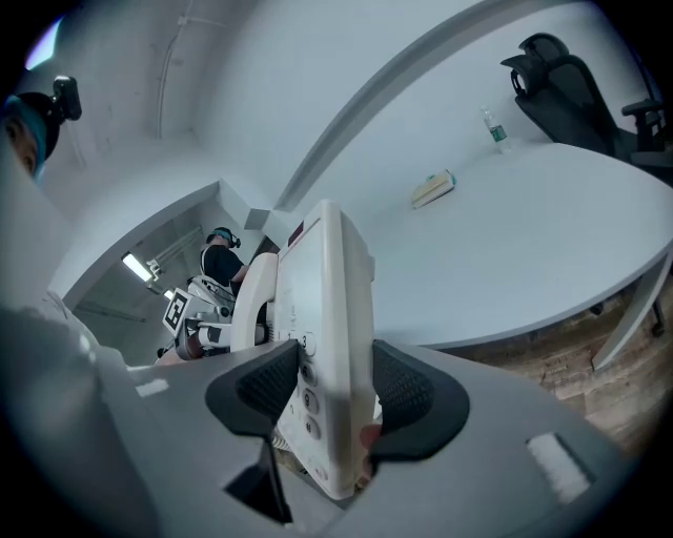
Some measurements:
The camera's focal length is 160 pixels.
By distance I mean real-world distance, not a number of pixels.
The Euclidean distance from the point at column 475, row 278 to the point at column 283, row 228 measures 1.7 metres.
Between the point at column 262, row 145 and the point at column 283, row 228, the lens is nearest to the point at column 262, row 145.
The point at column 364, row 198 and the point at column 473, row 188 sit about 0.9 metres from each other.
The range from the camera to the point at column 475, row 278 is 0.3 metres.
The camera is separated from the point at column 229, row 185 by 1.4 metres.
Measured from the camera, the point at column 473, row 188 is 0.5 metres away.
